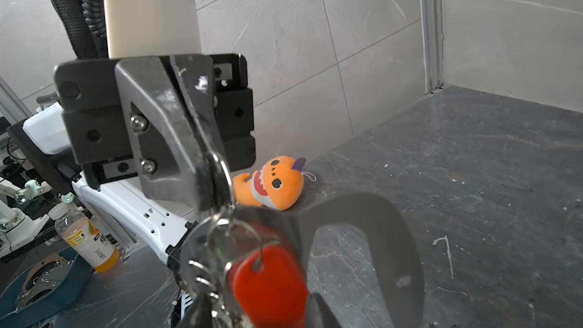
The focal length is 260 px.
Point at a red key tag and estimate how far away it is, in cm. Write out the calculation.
Position in the image: (267, 296)
Edge pixels: (250, 319), (305, 282)
Size in pixels = sqrt((305 - 250)**2 + (319 - 282)**2) = 66 px
Physical size ~ 2.0 cm
Depth = focal length * physical size / size in pixels = 260 * 2.0 / 66 = 7.9 cm
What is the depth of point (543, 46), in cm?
52.8
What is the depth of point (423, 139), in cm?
60.9
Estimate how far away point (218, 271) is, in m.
0.084
